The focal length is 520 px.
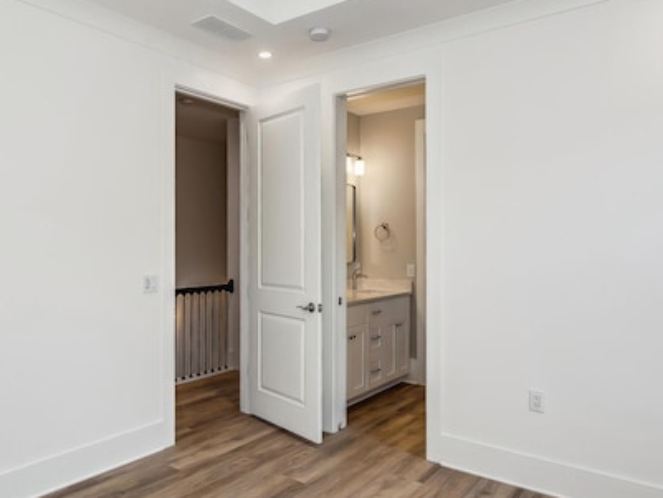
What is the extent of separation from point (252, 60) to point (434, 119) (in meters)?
1.35

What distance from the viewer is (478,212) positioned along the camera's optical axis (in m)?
3.11

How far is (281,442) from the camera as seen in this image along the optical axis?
3.41 m

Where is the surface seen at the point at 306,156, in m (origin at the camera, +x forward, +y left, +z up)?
(3.44, 0.18, 0.61)

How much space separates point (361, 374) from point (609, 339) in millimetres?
1955

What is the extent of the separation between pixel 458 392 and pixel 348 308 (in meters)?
1.14

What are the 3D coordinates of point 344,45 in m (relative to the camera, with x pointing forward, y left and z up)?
(3.47, -0.07, 1.33)

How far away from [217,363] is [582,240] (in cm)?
378

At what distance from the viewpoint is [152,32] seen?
10.0 feet

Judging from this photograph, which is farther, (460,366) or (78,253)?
(460,366)

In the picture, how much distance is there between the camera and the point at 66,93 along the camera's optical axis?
2.62m

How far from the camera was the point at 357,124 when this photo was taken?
17.7ft

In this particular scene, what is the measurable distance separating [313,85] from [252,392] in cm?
226

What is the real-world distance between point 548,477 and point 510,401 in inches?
15.9

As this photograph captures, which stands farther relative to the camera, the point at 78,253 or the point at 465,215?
the point at 465,215

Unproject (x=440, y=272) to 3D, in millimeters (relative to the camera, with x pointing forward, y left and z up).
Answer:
(3237, -632, -139)

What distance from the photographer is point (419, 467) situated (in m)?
3.14

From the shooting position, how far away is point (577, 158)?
2845mm

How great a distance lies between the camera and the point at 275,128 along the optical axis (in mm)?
3680

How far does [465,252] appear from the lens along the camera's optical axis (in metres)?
3.15
